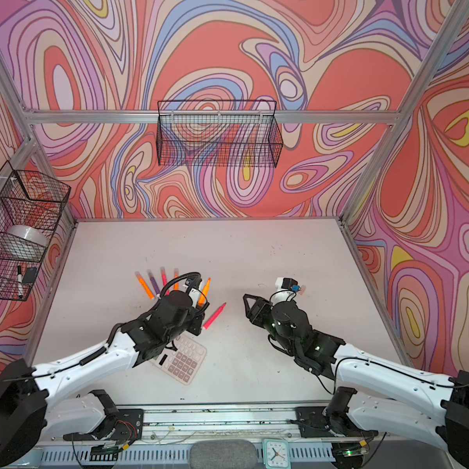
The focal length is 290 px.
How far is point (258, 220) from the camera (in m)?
1.263
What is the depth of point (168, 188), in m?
1.160
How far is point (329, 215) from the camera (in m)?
1.300
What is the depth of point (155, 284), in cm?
101.8
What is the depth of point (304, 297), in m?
1.007
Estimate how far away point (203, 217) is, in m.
1.286
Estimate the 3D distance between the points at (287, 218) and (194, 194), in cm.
43.2
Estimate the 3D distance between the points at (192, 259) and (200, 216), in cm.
26.0
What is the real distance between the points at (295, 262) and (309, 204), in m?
0.308
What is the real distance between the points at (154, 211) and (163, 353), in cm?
62.8
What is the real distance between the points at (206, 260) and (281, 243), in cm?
32.0
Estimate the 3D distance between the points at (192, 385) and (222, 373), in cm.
9.3
